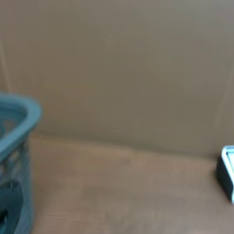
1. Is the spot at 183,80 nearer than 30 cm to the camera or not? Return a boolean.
false
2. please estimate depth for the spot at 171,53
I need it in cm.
54.2 cm
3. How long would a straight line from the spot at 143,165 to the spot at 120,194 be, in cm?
12.8 cm
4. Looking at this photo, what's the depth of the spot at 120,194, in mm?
539 mm
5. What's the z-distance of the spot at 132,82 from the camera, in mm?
607 mm
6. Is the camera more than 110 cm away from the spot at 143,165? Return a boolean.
false
